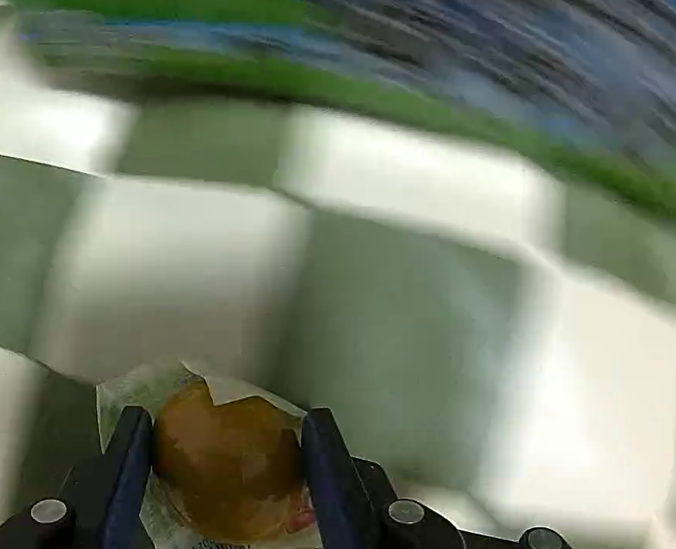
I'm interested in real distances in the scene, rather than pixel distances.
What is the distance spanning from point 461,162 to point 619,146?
5.6cm

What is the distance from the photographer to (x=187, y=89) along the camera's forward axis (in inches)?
5.97

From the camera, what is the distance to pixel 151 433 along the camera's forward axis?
107mm

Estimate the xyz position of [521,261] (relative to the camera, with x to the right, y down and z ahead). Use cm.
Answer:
(6.2, -0.5, 15.1)

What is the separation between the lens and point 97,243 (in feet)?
0.455

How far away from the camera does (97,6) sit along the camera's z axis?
0.114 m

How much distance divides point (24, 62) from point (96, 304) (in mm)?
109

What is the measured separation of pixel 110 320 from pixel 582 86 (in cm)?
15.7

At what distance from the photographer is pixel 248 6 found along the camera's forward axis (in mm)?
115

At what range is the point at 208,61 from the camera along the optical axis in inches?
5.37

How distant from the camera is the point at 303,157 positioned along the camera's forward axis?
151 millimetres

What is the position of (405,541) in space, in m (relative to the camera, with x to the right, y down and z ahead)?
(0.014, 0.044, 0.072)

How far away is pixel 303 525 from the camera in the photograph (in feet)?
0.354

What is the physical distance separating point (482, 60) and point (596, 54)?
0.033 metres

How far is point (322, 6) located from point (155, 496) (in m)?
0.136

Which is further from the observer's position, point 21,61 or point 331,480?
point 21,61

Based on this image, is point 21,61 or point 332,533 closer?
point 332,533

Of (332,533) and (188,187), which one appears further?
(188,187)

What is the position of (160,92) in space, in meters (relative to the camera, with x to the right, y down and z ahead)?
(-0.059, -0.065, 0.151)

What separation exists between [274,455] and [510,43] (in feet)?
0.389

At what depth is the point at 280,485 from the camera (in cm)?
10.3
